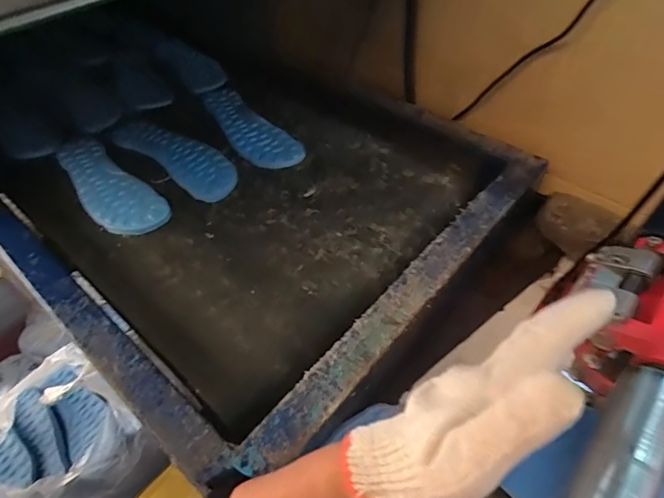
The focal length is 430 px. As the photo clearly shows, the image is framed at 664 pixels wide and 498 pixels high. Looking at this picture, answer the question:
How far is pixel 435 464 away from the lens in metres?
0.21

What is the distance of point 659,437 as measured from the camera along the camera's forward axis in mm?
238

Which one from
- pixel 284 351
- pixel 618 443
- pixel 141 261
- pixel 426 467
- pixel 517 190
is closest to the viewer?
pixel 426 467

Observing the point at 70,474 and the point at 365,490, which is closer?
the point at 365,490

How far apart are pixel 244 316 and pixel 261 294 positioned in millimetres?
33

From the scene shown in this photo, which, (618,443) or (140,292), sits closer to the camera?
(618,443)

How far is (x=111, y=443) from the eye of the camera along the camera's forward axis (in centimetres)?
64.4

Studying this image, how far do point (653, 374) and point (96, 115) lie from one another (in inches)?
34.80

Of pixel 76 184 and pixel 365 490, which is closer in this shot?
pixel 365 490

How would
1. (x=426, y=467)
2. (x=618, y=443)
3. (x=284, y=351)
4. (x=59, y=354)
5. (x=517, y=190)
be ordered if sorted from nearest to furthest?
(x=426, y=467) → (x=618, y=443) → (x=284, y=351) → (x=517, y=190) → (x=59, y=354)

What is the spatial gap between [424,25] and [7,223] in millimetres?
640

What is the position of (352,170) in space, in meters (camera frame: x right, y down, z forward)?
(0.029, -0.114, 0.620)

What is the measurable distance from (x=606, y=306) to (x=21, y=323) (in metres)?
1.21

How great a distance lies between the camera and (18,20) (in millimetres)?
263

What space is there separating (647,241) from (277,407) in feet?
1.14

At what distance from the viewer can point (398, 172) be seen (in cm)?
61.2

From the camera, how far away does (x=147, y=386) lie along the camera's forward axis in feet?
1.35

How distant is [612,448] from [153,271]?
17.71 inches

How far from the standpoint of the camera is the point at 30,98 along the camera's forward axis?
0.63m

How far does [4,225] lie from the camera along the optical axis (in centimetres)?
54.9

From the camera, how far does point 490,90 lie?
630 mm

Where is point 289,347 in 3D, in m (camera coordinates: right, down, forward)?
(-0.044, 0.102, 0.445)

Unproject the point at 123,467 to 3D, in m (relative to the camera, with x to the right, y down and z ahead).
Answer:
(-0.320, 0.336, 0.659)
